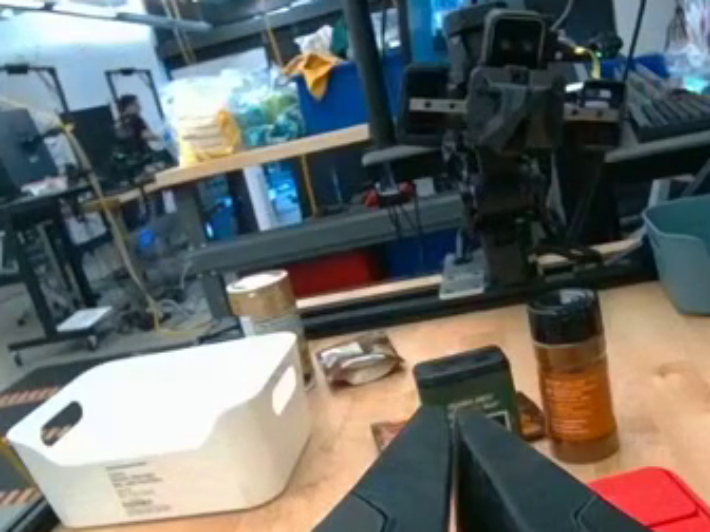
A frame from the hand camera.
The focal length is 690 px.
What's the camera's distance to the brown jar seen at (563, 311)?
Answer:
roughly 16.1 in
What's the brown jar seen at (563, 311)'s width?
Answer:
roughly 1.7 in
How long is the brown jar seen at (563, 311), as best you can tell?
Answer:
roughly 4.4 in
